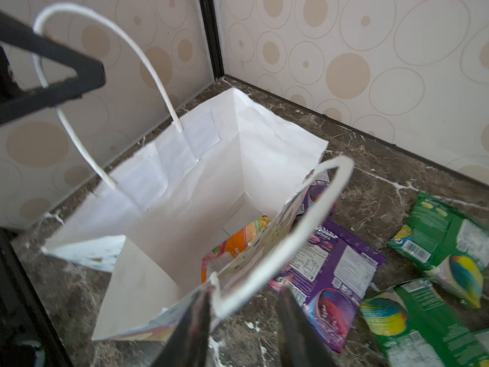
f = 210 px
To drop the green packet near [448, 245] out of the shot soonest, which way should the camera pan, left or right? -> left
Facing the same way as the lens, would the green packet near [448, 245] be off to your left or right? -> right
